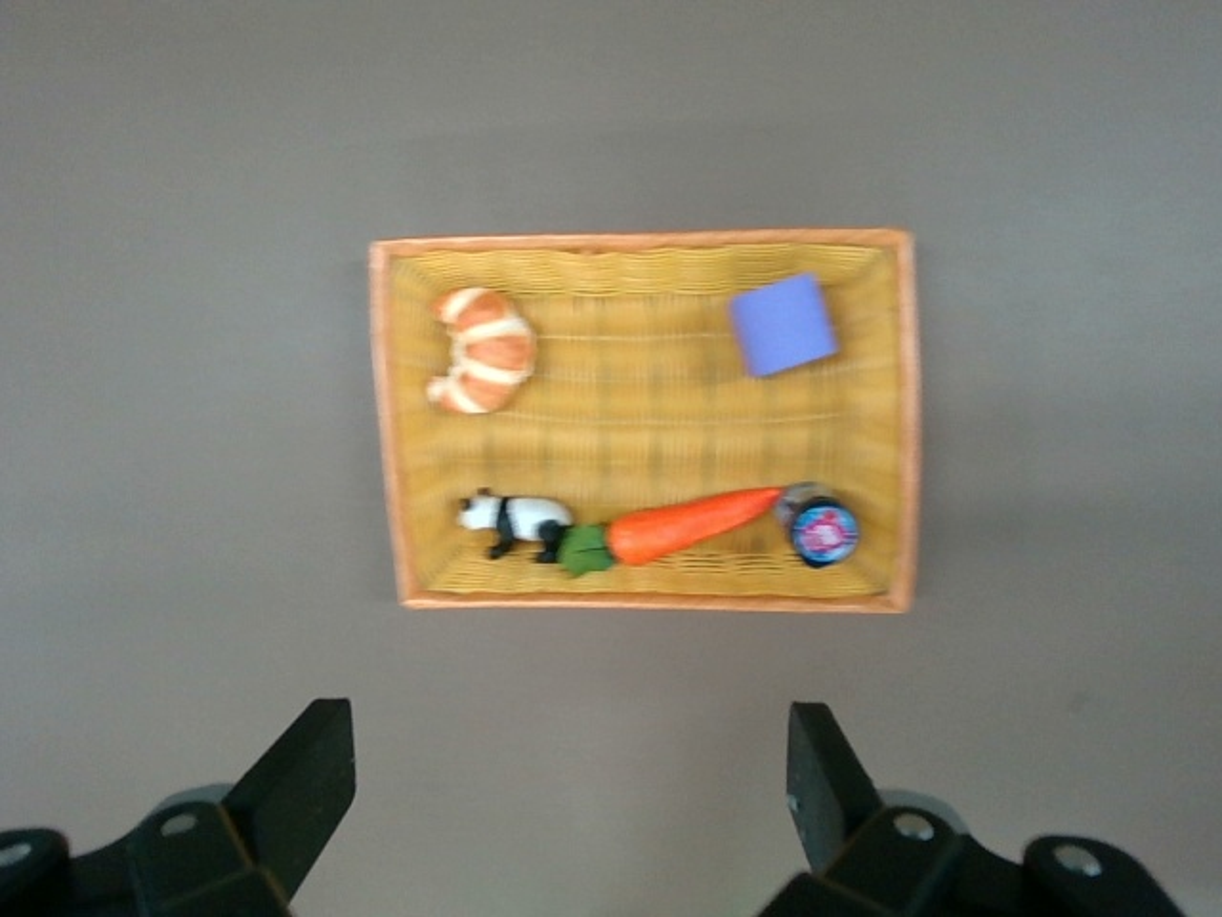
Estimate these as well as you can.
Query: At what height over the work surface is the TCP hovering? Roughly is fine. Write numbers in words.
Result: forty-six centimetres
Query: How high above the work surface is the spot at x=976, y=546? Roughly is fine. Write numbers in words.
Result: zero centimetres
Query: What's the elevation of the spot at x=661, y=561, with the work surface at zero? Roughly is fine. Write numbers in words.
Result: two centimetres
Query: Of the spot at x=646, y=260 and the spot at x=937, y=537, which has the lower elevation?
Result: the spot at x=937, y=537
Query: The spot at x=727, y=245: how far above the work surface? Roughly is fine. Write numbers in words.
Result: six centimetres
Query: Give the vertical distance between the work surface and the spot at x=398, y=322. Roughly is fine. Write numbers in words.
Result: five centimetres
